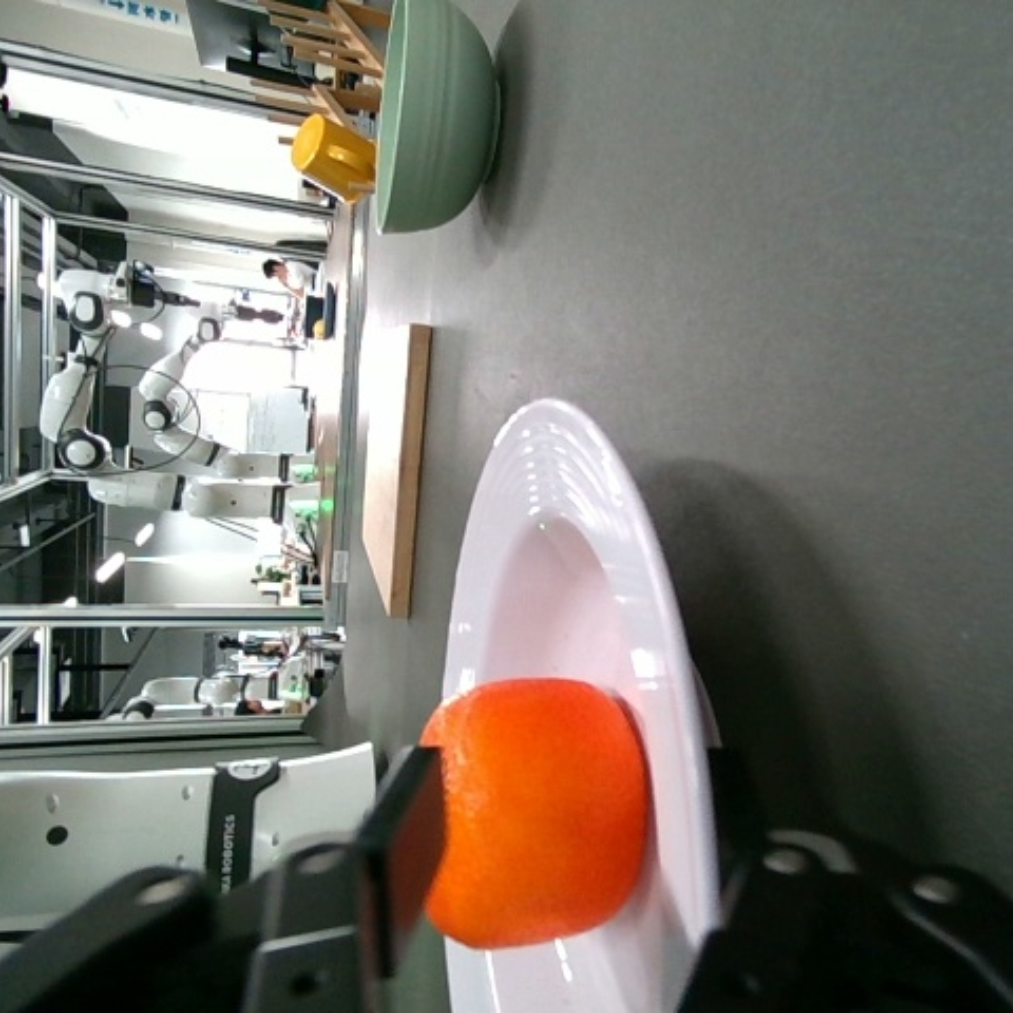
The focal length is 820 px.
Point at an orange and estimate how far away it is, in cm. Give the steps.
Location: (543, 754)
Opposite edges: (533, 678), (540, 939)
Size in the image = √((540 - 533)² + (939 - 678)²) = 261 px
True size ≈ 5.9 cm
Depth = focal length × true size / size in the image = 820 × 5.9 / 261 = 18.5 cm
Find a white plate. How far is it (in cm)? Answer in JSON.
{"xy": [562, 575], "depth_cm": 25.1}
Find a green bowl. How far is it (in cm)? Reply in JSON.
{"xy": [440, 104], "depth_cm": 41.0}
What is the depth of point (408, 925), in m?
0.141
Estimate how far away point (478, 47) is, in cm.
42.7
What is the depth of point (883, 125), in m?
0.150
